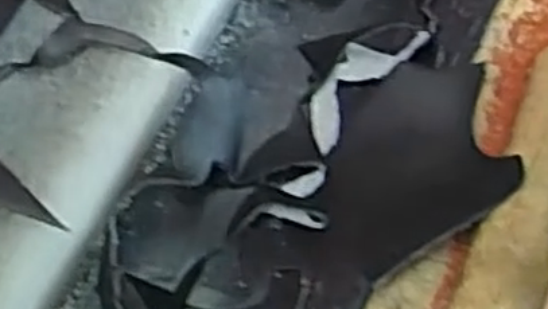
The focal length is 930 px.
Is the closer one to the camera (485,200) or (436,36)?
(485,200)

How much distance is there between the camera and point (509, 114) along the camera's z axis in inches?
20.98

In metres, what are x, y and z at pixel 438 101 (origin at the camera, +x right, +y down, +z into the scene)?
(0.091, -0.030, 0.521)

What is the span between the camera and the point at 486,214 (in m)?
0.47

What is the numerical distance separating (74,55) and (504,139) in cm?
24.3

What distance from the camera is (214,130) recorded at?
504 millimetres

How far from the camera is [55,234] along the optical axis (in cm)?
47.2

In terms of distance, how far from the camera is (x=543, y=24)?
0.56m

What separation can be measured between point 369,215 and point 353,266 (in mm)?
30

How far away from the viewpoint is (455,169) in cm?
49.1

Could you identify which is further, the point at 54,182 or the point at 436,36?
the point at 436,36

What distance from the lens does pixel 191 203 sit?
1.691 feet

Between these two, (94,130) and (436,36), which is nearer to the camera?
(94,130)

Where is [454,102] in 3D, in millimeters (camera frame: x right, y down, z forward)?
(99, -29, 518)

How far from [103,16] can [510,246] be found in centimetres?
25.1

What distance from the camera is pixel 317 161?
0.52 metres

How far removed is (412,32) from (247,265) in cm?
16.5

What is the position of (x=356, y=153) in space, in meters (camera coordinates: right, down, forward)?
(0.045, 0.000, 0.520)

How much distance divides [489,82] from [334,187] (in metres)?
0.11

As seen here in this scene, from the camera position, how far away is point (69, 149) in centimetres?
49.0

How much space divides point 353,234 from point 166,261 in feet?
0.33
